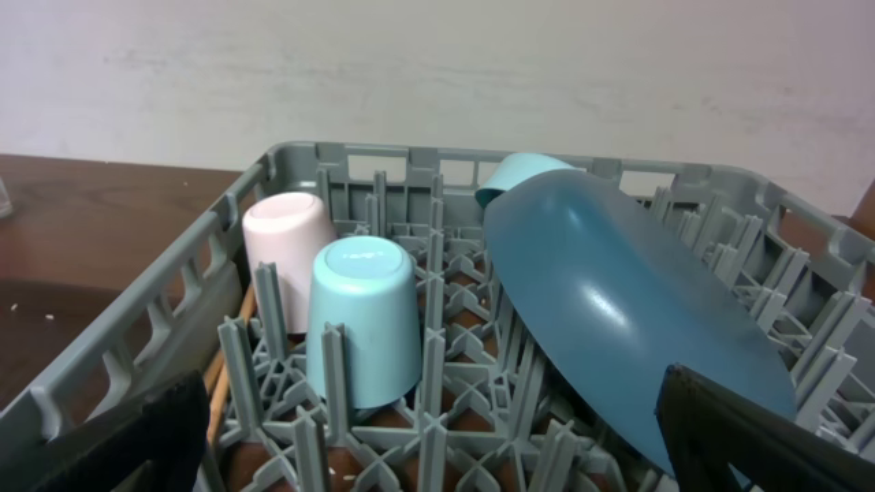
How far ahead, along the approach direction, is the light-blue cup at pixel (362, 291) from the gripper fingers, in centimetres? Roughly 12.8 cm.
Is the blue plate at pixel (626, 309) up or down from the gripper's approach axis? To aim directly at the blue plate at pixel (626, 309), the end effector must shift, in its own frame, down.
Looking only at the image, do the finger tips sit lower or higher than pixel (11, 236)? In the image, the finger tips appear lower than pixel (11, 236).
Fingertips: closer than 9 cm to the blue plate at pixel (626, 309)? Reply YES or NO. NO
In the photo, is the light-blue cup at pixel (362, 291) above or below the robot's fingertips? In the photo, the light-blue cup at pixel (362, 291) is above the robot's fingertips.
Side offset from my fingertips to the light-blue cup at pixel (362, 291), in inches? 1.5 in to the left to line up with the light-blue cup at pixel (362, 291).
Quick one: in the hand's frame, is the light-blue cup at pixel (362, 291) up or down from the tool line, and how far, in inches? The up/down offset of the light-blue cup at pixel (362, 291) from the tool axis, in the gripper's frame, is 1.9 in down.
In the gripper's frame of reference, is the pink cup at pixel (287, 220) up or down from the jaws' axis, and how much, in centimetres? The up/down offset of the pink cup at pixel (287, 220) from the tool axis, in the tool frame, is 3.7 cm down.
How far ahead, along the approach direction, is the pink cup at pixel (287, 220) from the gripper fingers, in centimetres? Still 20.1 cm.
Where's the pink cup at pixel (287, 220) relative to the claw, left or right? Left!
